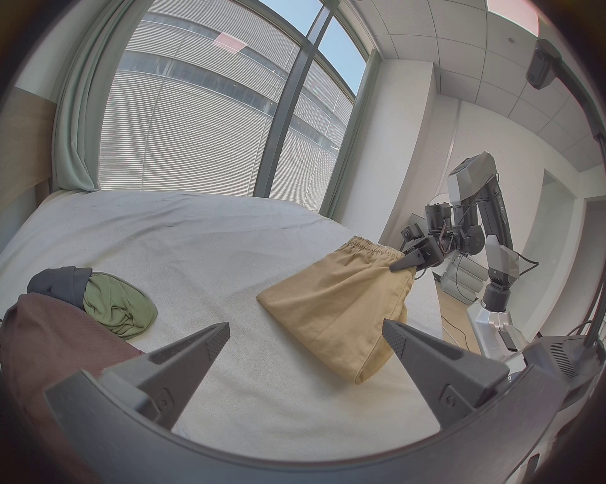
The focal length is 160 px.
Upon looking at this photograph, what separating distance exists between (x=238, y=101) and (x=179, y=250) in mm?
1305

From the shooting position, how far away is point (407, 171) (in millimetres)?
1691

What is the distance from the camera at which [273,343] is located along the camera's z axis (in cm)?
24.5

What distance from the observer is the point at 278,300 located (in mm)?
301

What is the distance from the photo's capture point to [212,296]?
0.943ft

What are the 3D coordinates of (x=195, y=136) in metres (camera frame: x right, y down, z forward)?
(-0.759, -0.750, 0.903)

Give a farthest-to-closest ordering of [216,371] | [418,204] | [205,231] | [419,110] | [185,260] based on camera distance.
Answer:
1. [418,204]
2. [419,110]
3. [205,231]
4. [185,260]
5. [216,371]

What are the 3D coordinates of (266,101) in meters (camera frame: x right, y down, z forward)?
(-0.321, -1.250, 1.146)

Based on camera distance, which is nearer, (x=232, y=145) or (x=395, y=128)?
(x=232, y=145)

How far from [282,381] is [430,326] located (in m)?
0.468

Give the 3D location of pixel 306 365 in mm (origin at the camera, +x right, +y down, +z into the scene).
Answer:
(5, 198, 223)

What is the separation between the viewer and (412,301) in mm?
498

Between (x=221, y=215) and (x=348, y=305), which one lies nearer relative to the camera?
(x=348, y=305)

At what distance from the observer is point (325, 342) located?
0.709ft

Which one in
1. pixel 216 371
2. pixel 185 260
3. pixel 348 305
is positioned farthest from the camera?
pixel 185 260

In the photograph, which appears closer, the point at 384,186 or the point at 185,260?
the point at 185,260

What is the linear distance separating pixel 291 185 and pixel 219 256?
1489 mm

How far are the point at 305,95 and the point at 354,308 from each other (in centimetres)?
190.4

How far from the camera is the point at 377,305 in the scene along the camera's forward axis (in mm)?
224

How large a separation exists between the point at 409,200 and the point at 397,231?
519 mm

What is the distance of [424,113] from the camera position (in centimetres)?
140.4

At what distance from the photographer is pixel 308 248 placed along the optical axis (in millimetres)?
659

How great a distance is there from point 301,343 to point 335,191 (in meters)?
2.040
